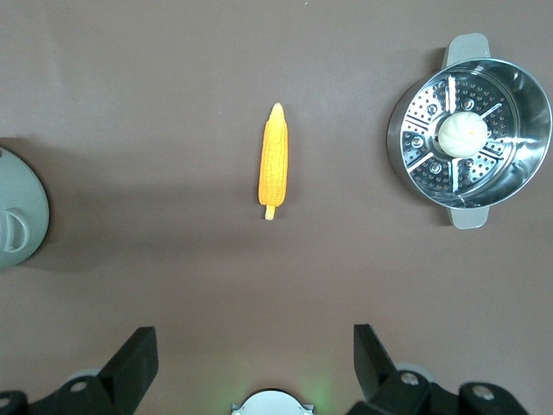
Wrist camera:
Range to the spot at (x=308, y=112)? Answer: ~593 millimetres.
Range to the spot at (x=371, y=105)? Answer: ~587 millimetres.
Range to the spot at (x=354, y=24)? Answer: ~560 millimetres.
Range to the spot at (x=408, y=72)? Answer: ~572 millimetres.
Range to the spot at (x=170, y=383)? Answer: ~722 millimetres.
